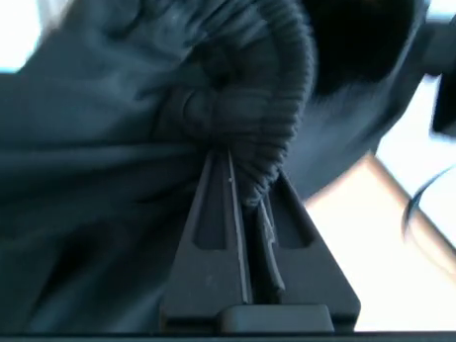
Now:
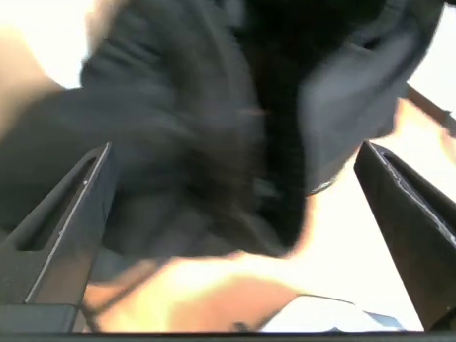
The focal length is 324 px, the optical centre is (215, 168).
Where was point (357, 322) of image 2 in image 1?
out of view
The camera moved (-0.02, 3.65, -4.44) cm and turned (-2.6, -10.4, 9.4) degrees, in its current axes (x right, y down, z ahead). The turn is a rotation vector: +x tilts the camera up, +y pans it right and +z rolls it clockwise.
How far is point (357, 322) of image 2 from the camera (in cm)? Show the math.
Same point in image 1: out of view, so can't triangulate
Depth by eye ~ 90.7 cm
